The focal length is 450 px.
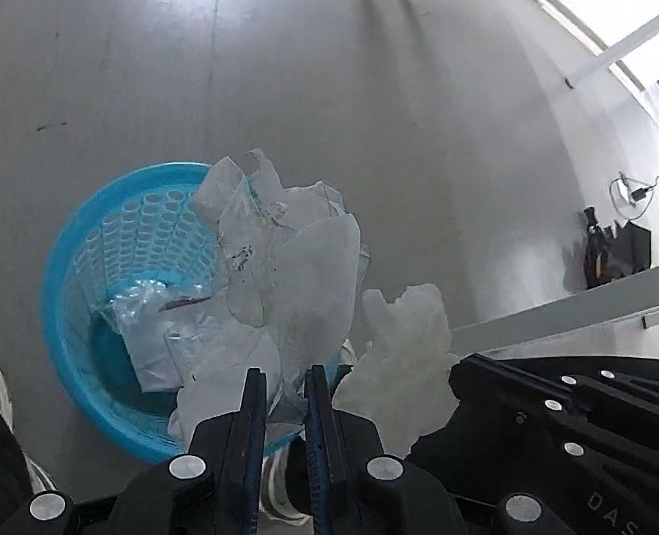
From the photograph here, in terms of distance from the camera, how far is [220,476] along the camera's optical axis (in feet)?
0.25

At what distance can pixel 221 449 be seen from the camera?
0.08 meters

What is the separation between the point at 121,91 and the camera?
0.65 metres

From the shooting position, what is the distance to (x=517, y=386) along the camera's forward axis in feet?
0.54

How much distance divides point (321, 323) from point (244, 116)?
2.250 ft

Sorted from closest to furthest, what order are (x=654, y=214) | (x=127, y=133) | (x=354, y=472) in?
(x=354, y=472) < (x=127, y=133) < (x=654, y=214)

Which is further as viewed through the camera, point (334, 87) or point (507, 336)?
point (334, 87)

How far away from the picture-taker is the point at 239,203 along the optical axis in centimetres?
15.6

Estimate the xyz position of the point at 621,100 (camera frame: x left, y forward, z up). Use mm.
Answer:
(-1837, 2233, 1027)

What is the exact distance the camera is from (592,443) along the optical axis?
0.12 m

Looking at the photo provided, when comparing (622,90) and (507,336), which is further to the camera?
(622,90)

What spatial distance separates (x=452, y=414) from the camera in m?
0.19

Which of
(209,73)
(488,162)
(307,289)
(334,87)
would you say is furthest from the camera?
(488,162)

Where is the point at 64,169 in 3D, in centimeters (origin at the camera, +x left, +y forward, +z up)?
(38.2, 56.3, 14.6)

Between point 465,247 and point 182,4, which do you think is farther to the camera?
point 465,247

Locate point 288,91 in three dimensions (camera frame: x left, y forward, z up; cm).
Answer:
(7.4, 81.9, 33.8)

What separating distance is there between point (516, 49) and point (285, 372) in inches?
69.81

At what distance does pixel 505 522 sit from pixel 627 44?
2037 mm

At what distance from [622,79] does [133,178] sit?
10.676 ft

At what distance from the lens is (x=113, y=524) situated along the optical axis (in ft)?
0.19

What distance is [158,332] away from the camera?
534 millimetres

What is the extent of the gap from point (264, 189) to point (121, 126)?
23.40 inches

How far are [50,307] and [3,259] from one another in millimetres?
285
